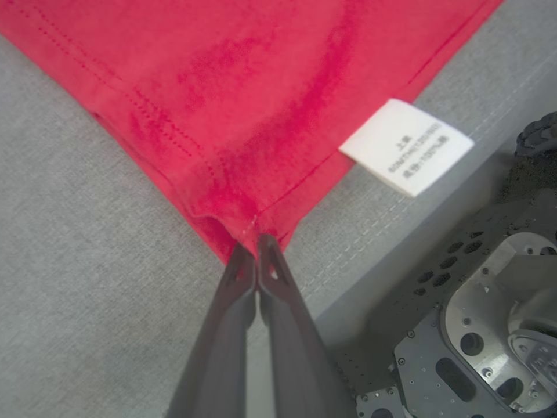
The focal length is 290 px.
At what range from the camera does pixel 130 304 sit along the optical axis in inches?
4.57

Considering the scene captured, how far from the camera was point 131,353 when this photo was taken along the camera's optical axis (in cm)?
11.7

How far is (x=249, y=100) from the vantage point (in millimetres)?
123

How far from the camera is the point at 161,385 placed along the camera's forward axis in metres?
0.122

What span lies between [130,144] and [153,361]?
92 millimetres

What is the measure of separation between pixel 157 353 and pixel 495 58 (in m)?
0.215

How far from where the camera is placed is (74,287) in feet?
0.366

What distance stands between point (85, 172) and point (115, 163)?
0.043ft

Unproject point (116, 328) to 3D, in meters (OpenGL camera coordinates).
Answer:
(-0.067, -0.050, -0.115)

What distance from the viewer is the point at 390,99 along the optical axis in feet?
0.436

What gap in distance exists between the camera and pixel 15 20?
0.105 m

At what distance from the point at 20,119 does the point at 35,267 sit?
6.2 centimetres

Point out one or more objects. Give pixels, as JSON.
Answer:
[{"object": "white care label", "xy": [407, 146]}]

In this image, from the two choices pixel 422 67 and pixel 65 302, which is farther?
pixel 422 67

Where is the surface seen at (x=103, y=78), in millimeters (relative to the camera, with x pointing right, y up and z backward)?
(-71, 54, -111)

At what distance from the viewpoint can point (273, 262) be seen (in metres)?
0.089

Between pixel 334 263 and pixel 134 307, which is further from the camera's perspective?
pixel 334 263
